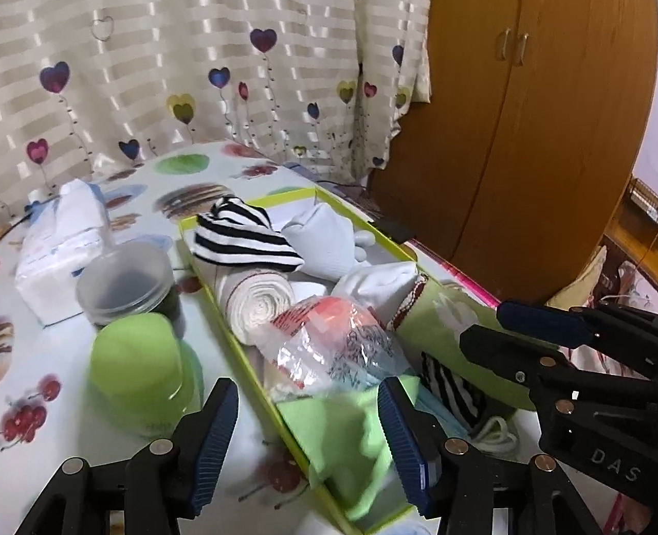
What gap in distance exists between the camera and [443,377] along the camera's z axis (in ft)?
0.539

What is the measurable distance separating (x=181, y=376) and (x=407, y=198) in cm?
102.9

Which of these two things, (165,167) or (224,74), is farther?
(224,74)

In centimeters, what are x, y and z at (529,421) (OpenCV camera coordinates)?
(15.2, 10.8, 18.0)

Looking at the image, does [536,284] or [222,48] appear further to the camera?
[536,284]

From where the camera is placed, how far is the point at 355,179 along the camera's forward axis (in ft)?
3.536

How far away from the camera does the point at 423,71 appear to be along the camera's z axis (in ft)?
2.634

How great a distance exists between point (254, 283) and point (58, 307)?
0.585ft

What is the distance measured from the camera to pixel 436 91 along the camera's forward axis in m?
0.824

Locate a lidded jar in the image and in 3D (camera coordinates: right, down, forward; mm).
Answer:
[127,283], at (-123, 7, 166)

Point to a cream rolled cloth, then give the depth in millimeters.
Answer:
[256, 298], 176 millimeters

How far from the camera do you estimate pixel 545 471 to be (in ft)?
0.177

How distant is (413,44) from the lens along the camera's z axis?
2.388 feet

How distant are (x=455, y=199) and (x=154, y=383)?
3.212 feet

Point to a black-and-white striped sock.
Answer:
(240,236)

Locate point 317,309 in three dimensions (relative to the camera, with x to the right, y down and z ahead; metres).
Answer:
(-0.006, 0.022, 0.162)

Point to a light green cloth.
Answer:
(343, 447)

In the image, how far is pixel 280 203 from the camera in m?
0.323

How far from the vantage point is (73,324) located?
198mm

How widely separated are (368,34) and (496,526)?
991 mm

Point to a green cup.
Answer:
(138, 365)

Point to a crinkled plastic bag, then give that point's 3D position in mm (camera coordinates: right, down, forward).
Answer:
(333, 344), at (2, 38, 153)

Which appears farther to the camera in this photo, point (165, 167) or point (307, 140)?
point (307, 140)
